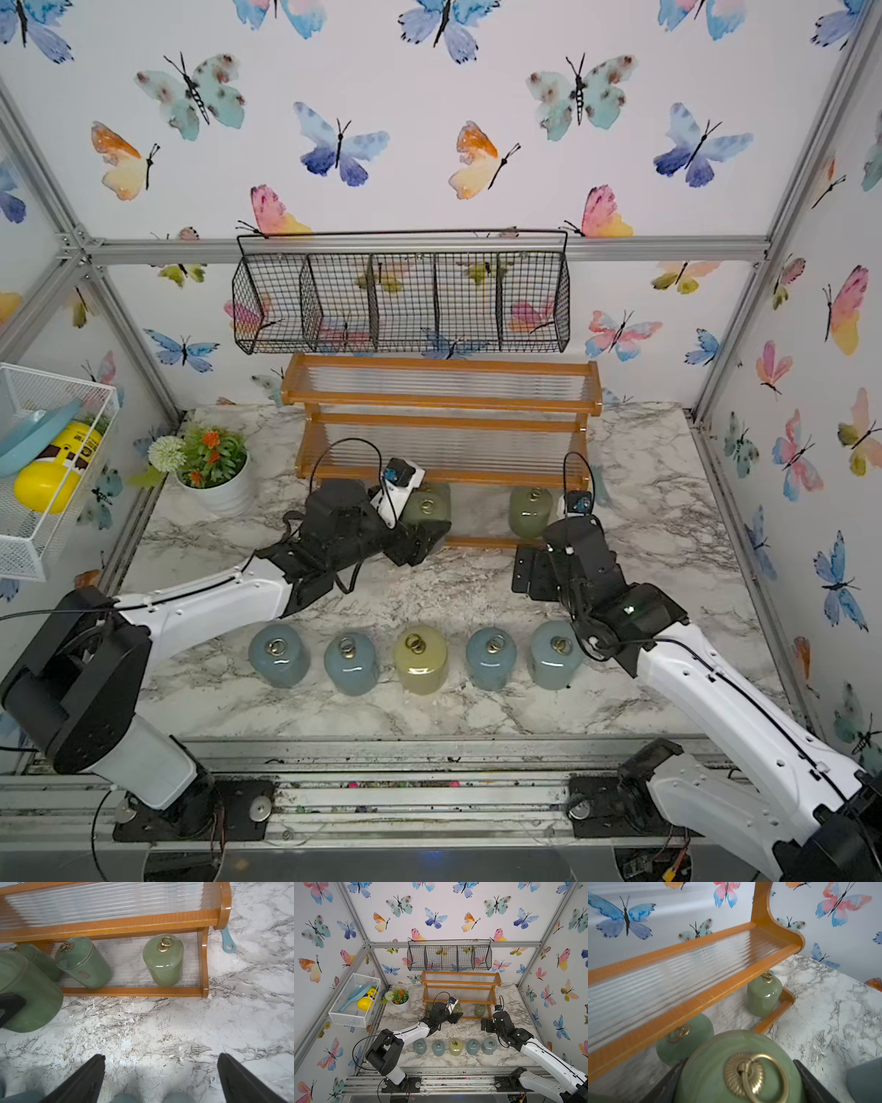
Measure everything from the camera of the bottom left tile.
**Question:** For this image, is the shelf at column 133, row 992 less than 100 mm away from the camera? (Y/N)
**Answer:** N

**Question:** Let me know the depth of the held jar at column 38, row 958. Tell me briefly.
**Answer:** Roughly 307 mm.

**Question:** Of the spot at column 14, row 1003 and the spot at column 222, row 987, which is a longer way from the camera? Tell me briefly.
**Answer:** The spot at column 222, row 987 is the more distant one.

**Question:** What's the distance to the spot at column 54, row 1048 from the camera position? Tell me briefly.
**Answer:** Approximately 315 mm.

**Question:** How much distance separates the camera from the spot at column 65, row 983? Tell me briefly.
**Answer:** The camera is 371 mm from the spot at column 65, row 983.

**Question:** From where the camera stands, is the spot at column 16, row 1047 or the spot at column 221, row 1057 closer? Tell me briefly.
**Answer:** The spot at column 221, row 1057, I think.

